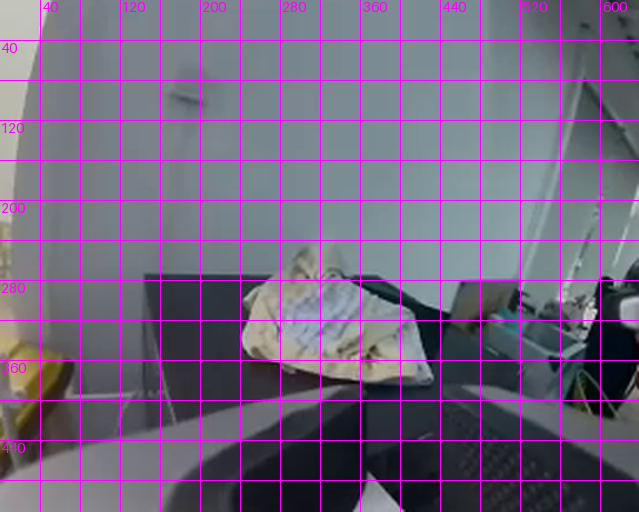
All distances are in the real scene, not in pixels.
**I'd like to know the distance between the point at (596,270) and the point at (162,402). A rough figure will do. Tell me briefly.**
Somewhere around 5.0 m.

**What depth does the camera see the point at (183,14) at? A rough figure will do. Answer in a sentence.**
The depth is 0.7 m.

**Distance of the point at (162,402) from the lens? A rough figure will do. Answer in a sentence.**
I'd say 0.4 m.

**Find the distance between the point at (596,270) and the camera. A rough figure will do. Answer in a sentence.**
That's 3.6 m.

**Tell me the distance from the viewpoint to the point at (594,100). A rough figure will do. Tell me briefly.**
Roughly 2.2 m.

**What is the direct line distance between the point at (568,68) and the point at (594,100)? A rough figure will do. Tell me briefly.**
1.0 m or so.

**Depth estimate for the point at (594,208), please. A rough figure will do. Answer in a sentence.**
The camera is 2.9 m from the point at (594,208).

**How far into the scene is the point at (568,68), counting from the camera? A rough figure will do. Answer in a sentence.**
The point at (568,68) sits about 1.6 m away.

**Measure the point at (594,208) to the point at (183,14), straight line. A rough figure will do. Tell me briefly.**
Just about 3.9 m.

